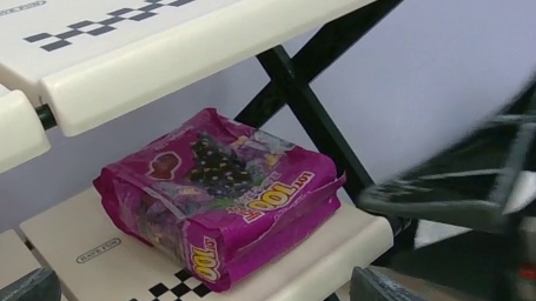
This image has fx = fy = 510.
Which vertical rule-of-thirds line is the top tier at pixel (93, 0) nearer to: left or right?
Left.
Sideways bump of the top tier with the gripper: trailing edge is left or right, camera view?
Right.
